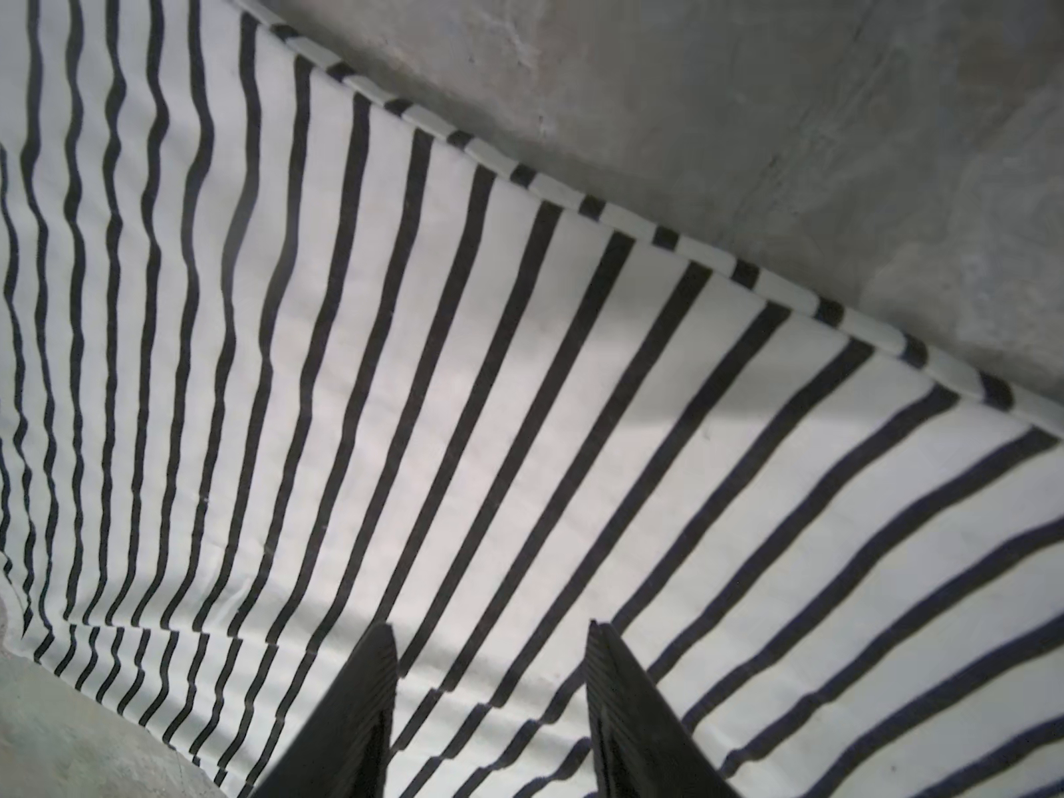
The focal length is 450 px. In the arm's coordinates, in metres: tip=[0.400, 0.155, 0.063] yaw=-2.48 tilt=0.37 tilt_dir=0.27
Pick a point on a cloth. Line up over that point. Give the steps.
Cloth: pixel (286, 378)
Spot straight below the gripper: (540, 506)
Offset right in the image ≈ -0.092 m
Offset up in the image ≈ 0.031 m
Image right, in the arm's axes = (cos(yaw), sin(yaw)) = (cos(-2.48), sin(-2.48)) = (-0.789, -0.614)
Image up, in the arm's axes = (-sin(yaw), cos(yaw)) = (0.614, -0.789)
Move = offset right × image right + offset up × image up = -0.092 × (-0.789, -0.614) + 0.031 × (0.614, -0.789) = (0.092, 0.032) m
Target = tip + move = (0.400, 0.155) + (0.092, 0.032) = (0.492, 0.187) m
Length of the move = √(0.092² + 0.032²) = 0.097 m
Lined up before the move (within 0.02 m)? 0.097 ≥ 0.02, so no
